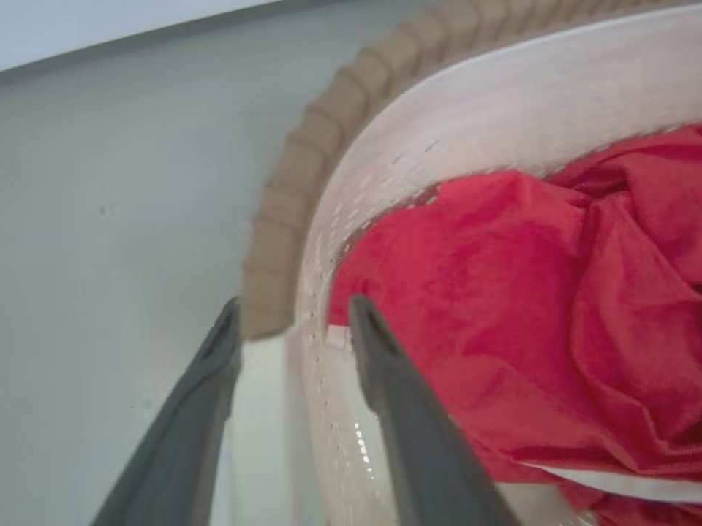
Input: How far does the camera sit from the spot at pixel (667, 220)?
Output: 16.6 centimetres
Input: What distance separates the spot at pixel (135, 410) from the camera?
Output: 18.1 centimetres
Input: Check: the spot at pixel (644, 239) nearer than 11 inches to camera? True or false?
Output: true
